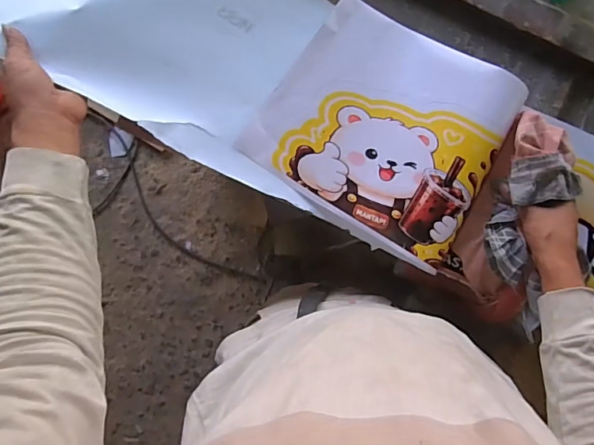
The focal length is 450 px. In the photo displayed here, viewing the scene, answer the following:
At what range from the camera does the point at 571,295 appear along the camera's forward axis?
47.1cm

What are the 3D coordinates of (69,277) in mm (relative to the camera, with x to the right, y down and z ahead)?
(-198, 45, 447)

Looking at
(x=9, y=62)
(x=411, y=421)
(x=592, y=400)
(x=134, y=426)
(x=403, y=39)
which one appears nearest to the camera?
(x=411, y=421)

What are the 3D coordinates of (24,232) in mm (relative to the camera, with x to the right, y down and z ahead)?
(-236, 5, 446)

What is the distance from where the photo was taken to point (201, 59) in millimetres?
583

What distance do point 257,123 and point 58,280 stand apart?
0.924 feet

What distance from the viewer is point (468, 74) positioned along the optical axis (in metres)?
0.560

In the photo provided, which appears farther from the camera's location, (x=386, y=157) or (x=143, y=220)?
(x=143, y=220)

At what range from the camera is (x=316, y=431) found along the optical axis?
29.4cm

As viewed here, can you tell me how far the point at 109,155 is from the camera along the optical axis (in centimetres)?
167.4

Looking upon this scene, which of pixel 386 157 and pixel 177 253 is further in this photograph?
pixel 177 253

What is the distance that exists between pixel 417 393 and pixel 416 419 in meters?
0.025

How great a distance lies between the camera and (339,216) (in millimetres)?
592

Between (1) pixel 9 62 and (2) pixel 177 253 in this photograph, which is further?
(2) pixel 177 253

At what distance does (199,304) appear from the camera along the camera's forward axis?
161.1 cm

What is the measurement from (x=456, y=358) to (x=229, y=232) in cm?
127.1

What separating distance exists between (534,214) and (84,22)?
23.22 inches

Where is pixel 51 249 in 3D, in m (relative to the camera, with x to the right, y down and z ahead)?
(-0.213, 0.020, 0.446)

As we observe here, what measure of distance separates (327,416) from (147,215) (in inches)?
55.91

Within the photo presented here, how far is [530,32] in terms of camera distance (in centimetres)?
60.7

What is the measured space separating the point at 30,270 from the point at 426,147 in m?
0.436

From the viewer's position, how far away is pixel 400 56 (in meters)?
0.588

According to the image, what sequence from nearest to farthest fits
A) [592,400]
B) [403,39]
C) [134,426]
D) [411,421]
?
1. [411,421]
2. [592,400]
3. [403,39]
4. [134,426]
